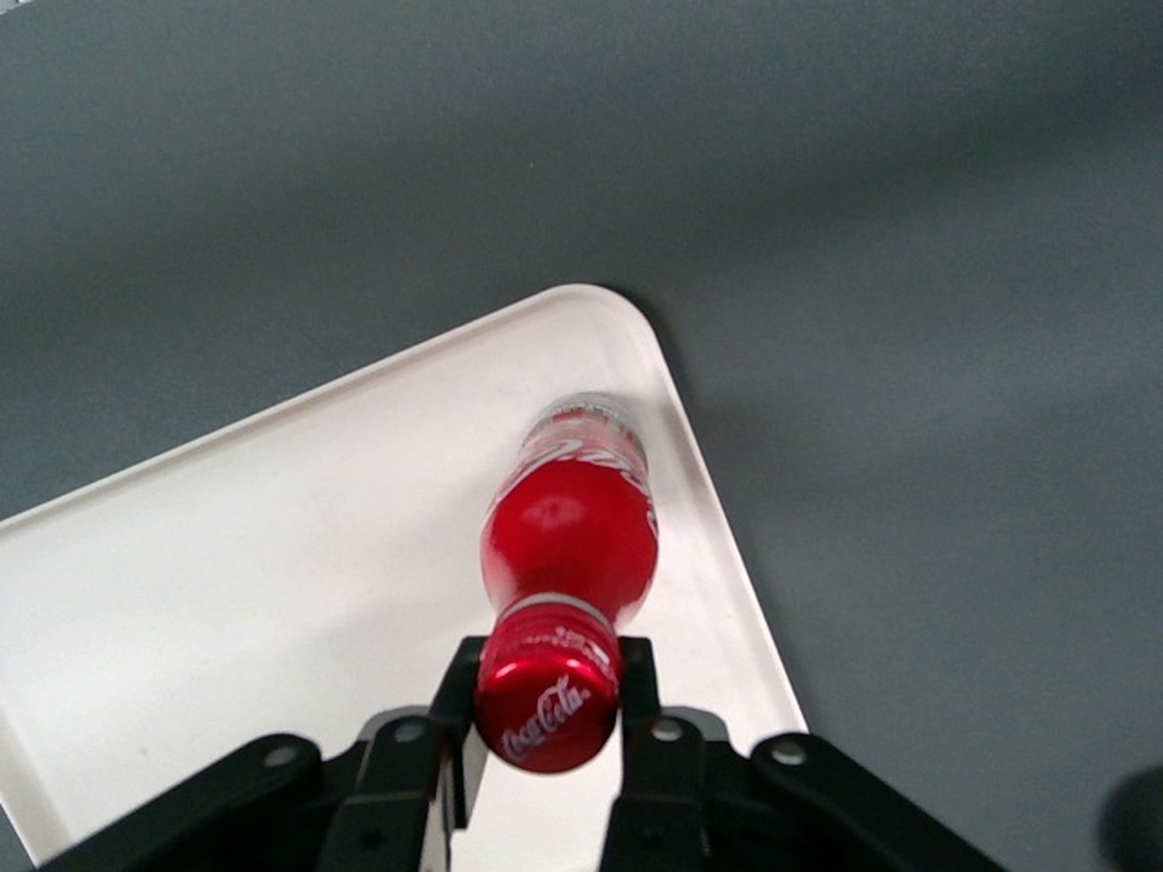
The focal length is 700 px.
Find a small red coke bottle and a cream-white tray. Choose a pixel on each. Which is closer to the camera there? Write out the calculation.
Small red coke bottle: at (567, 527), depth ≈ 17.3 cm
Cream-white tray: at (237, 600), depth ≈ 32.3 cm
Comparison: 17.3 < 32.3
Answer: small red coke bottle
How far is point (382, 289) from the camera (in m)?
0.302
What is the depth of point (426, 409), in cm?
30.7
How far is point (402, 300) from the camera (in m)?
0.302
